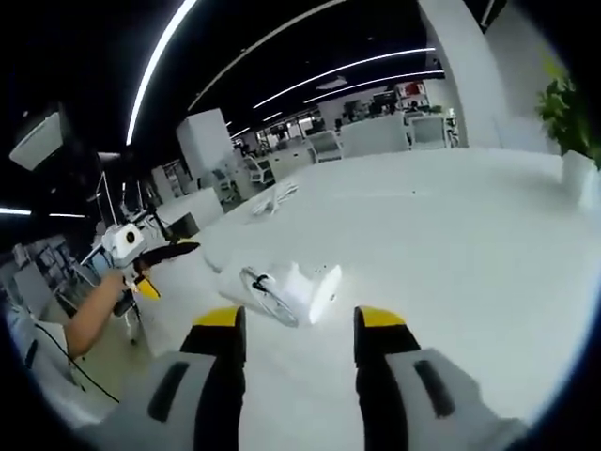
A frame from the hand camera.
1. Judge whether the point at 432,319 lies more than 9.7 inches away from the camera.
Nope.
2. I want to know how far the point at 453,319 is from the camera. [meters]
0.147 meters.
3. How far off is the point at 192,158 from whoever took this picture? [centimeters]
421.9 centimeters.
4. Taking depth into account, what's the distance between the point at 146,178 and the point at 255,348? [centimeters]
569.5 centimeters.
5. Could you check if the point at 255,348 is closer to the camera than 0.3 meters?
Yep.
